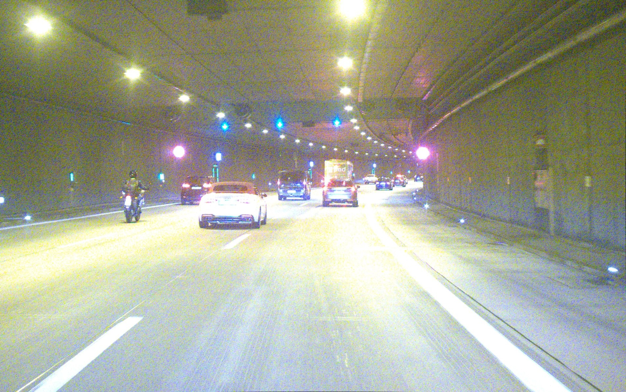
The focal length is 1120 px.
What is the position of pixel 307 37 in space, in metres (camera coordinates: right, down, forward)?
(-0.08, -3.92, 28.60)

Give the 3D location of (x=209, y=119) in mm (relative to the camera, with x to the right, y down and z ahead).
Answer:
(-6319, -4522, 69672)

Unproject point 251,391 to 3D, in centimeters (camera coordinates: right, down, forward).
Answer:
(-43, 143, 807)

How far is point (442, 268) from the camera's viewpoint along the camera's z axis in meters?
19.0

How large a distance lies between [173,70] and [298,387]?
95.3ft

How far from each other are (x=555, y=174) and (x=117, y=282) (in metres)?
13.5

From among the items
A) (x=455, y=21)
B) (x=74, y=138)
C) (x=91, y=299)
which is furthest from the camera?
(x=74, y=138)

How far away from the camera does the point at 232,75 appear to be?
3884 centimetres

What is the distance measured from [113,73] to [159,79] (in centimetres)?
279

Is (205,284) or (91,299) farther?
(205,284)

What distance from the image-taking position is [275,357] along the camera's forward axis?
374 inches

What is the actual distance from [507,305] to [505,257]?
8215 mm

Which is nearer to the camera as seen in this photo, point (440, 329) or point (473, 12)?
point (440, 329)

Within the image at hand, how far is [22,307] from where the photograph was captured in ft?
42.8

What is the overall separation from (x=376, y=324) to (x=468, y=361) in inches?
94.6

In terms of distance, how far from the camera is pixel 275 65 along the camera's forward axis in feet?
118

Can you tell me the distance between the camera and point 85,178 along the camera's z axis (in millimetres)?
46750

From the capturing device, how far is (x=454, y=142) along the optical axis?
178 feet

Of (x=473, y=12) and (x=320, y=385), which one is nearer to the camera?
(x=320, y=385)

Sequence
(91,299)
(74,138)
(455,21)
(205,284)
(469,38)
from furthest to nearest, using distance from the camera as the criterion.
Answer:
(74,138)
(469,38)
(455,21)
(205,284)
(91,299)

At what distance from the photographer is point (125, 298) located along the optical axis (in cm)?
1403

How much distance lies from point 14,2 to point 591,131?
38.3 feet

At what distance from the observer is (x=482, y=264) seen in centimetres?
2000
